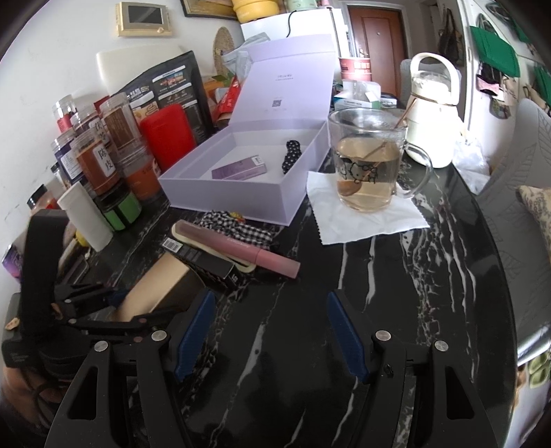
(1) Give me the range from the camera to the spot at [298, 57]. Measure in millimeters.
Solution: 401 millimeters, roughly.
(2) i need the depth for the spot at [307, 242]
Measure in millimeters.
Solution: Around 228 millimeters.
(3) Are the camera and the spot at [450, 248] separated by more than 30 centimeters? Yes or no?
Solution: no
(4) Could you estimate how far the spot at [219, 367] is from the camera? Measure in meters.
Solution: Looks like 0.14 meters.
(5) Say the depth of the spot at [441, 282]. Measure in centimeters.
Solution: Around 16 centimeters.
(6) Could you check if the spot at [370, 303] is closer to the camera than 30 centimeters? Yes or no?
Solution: yes
